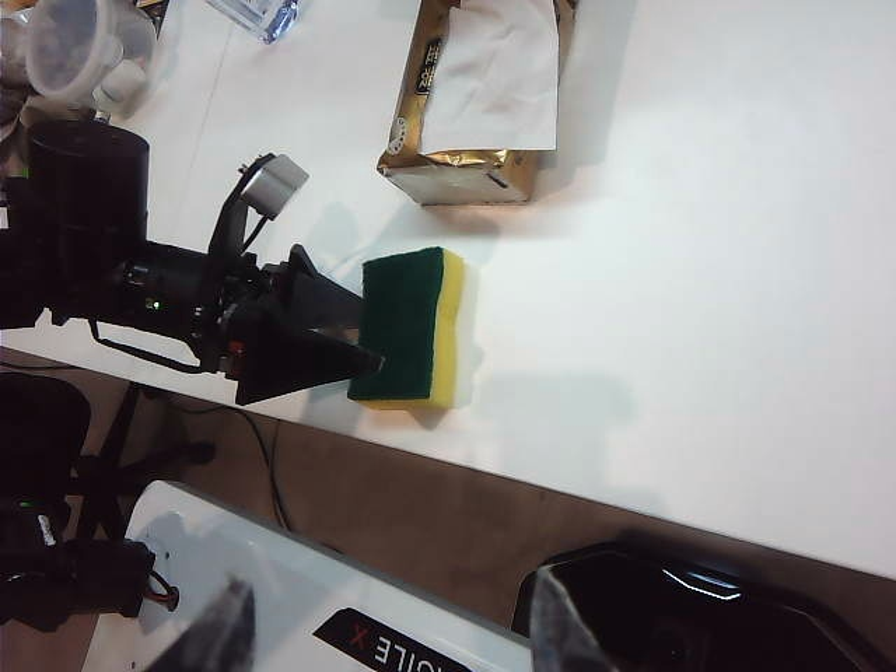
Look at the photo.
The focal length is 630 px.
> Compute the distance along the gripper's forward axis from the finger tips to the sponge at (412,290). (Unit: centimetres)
31.6 cm
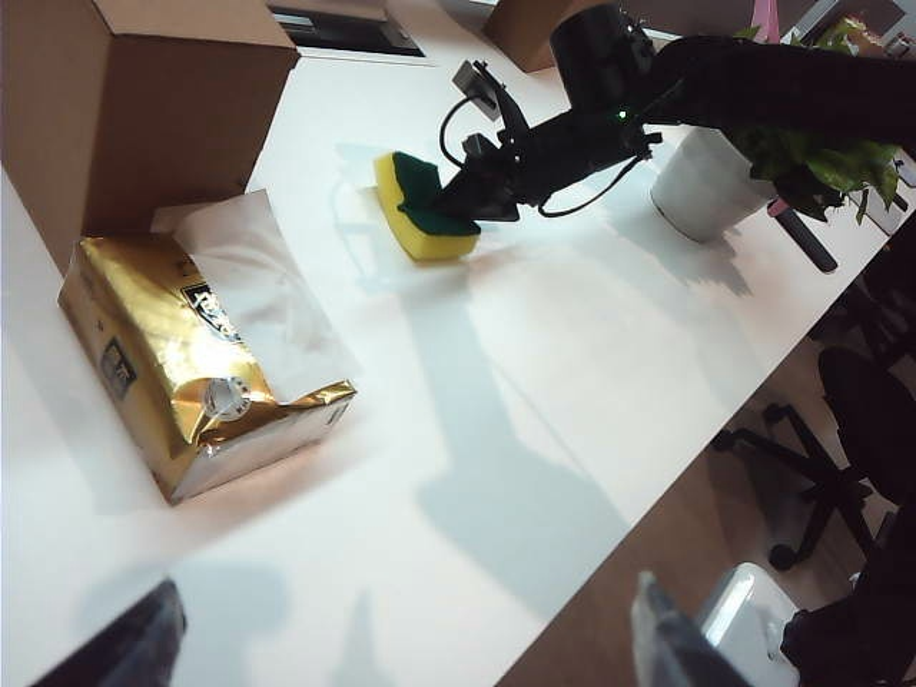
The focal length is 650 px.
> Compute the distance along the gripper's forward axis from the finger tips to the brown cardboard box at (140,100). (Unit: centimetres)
24.5 cm
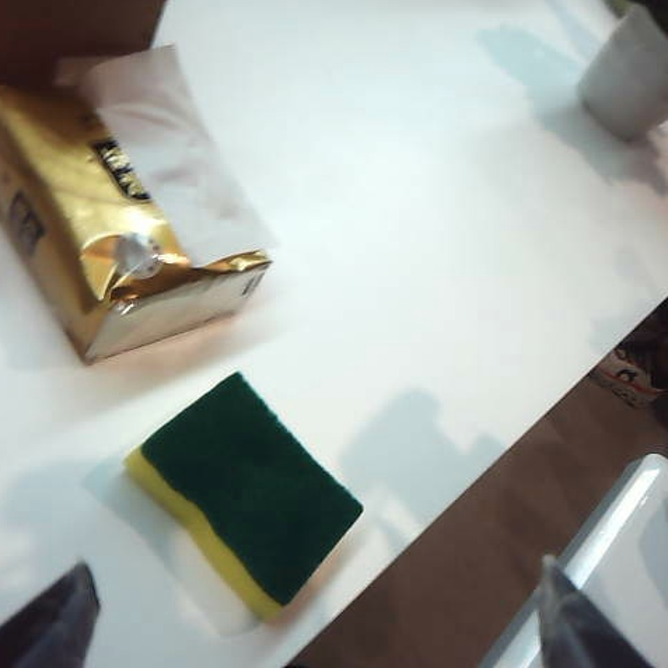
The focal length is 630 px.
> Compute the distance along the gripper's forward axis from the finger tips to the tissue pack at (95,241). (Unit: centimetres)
21.8 cm
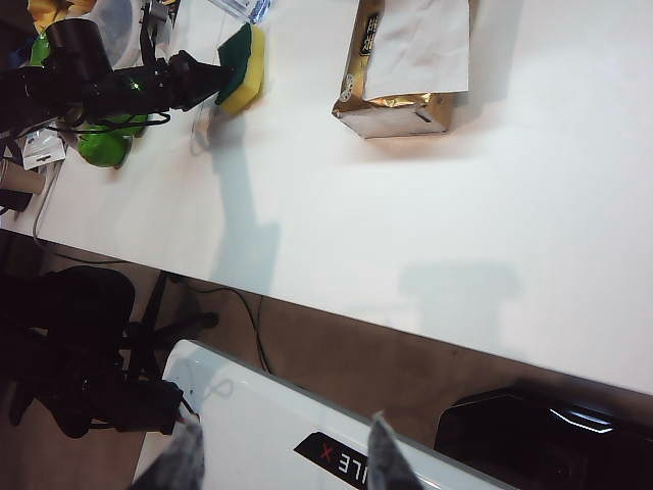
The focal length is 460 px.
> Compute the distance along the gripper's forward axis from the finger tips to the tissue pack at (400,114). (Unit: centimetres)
33.4 cm
